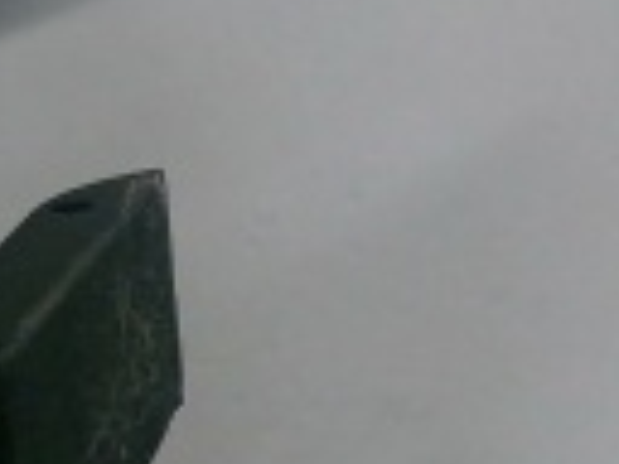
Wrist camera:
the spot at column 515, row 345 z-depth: 175 millimetres
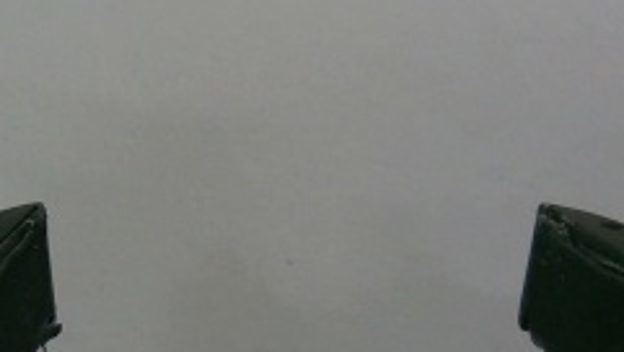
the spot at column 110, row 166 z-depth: 163 millimetres
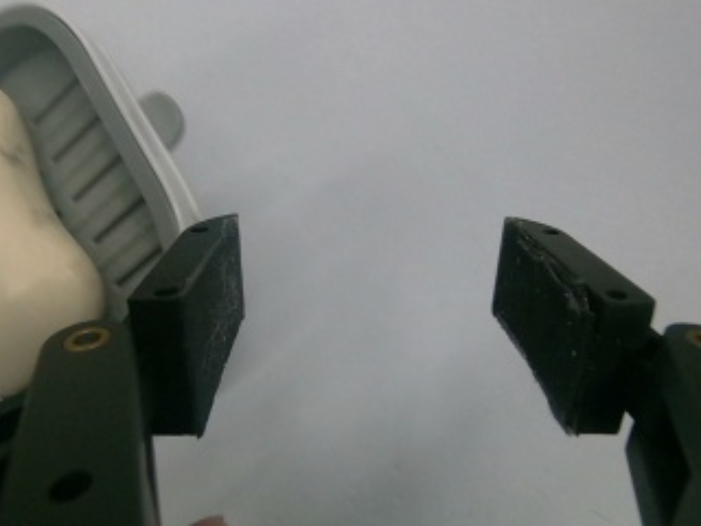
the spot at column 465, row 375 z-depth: 183 millimetres
